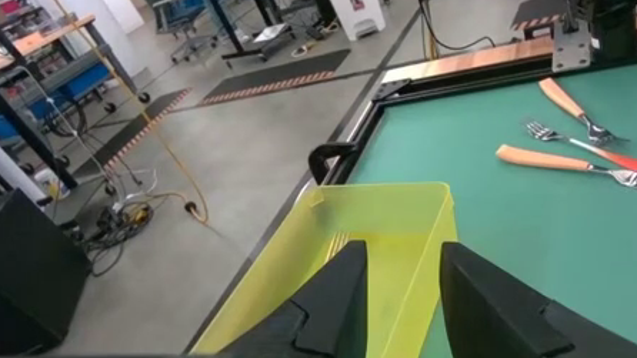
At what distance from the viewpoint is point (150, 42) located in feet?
19.83

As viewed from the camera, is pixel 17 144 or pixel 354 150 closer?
pixel 354 150

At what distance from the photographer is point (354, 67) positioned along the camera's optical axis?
11.572 feet

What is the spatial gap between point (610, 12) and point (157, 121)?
169.81 inches

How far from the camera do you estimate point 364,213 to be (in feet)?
1.73

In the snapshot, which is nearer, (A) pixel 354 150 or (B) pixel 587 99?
(B) pixel 587 99

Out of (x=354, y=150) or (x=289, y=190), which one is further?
(x=289, y=190)

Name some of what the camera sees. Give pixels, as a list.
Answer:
- yellow bin [373,261]

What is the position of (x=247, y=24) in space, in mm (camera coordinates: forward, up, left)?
(5122, 1680, 755)

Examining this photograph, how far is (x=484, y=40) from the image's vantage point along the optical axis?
9.626 ft

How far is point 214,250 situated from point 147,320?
431 millimetres

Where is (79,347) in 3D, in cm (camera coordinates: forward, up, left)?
(216.2, -75.4, 106.3)

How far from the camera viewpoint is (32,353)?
2213 millimetres

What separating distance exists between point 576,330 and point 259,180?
2695mm

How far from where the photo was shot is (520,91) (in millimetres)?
645

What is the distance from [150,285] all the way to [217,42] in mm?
3734

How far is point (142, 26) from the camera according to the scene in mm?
6090

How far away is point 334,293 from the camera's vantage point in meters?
0.08
